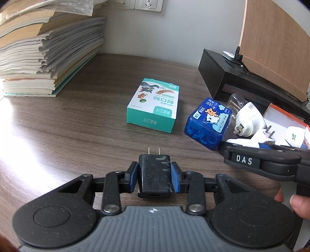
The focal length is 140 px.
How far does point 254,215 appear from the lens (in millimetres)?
45

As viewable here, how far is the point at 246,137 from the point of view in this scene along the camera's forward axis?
23.4 centimetres

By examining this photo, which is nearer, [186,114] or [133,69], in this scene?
[186,114]

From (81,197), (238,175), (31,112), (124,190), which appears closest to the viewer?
(81,197)

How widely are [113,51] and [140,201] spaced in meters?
0.484

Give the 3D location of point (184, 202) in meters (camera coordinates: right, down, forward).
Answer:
(0.034, 0.079, 0.149)

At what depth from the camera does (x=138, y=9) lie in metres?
0.326

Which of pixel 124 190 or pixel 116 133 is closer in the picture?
pixel 124 190

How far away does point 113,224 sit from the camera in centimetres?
4.9

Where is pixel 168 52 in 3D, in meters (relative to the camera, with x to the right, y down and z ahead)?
(0.047, -0.268, 0.434)

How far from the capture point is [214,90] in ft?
1.011

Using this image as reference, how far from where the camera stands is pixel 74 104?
0.761 ft

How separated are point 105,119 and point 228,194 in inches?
7.83

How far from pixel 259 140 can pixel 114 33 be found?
0.500 metres

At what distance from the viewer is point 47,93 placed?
231mm

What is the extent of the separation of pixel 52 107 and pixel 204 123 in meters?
0.263

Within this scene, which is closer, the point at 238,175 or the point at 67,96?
the point at 238,175

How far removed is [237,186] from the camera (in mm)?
78

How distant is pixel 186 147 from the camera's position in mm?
204

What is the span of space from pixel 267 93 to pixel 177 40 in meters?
0.318

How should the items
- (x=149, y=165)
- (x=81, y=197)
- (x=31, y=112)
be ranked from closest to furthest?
(x=81, y=197)
(x=149, y=165)
(x=31, y=112)

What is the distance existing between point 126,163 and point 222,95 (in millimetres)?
299

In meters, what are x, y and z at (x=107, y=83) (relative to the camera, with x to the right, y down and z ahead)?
(-0.102, -0.107, 0.292)
